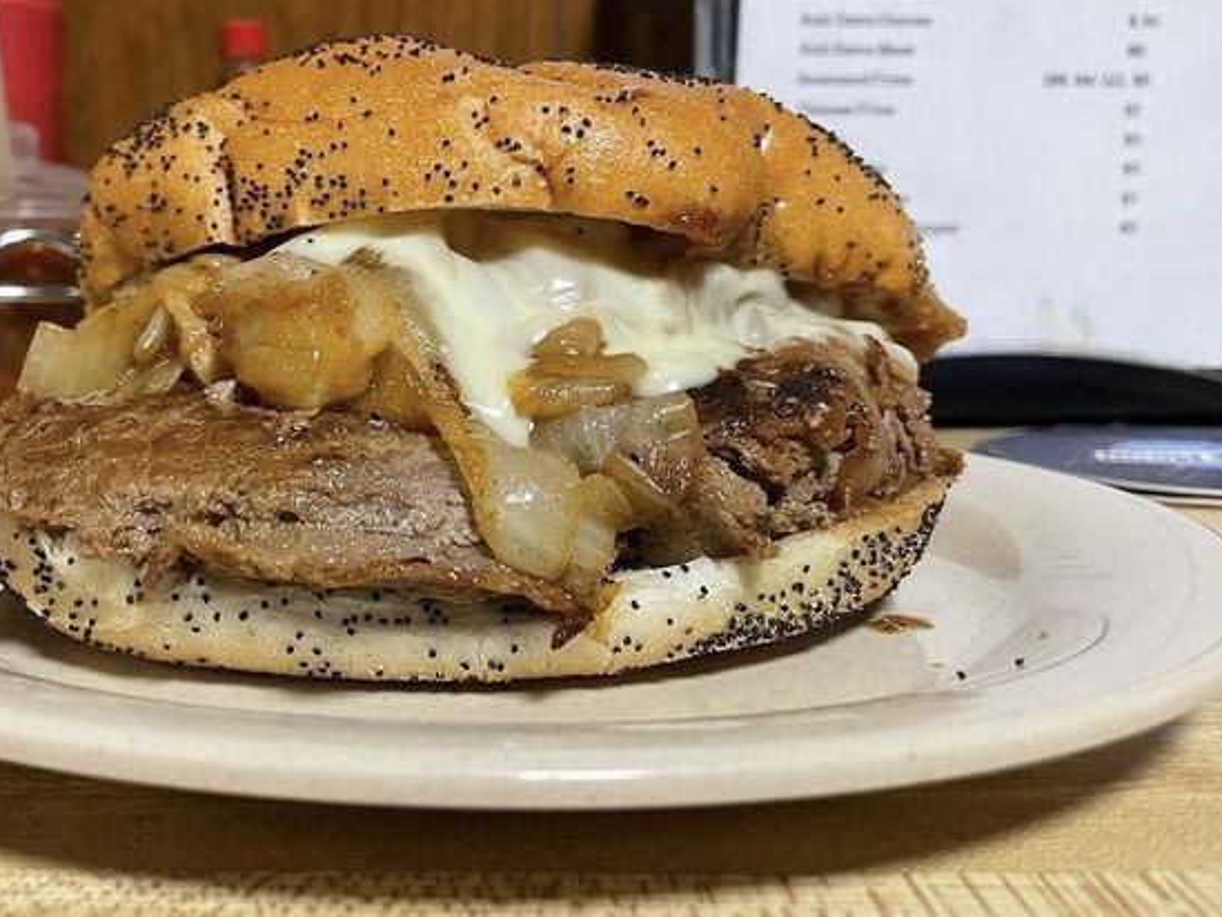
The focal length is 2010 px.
**The bottom bun at column 464, row 626 is how far from the camera?**
around 26.1 centimeters

**If you measured straight from the top bun at column 506, row 163 to the melted white cheese at column 566, row 283 with a ruler, what would you get?**
around 2.1 centimeters

**Give me the range from the camera to the melted white cheese.**
around 28.9 centimeters

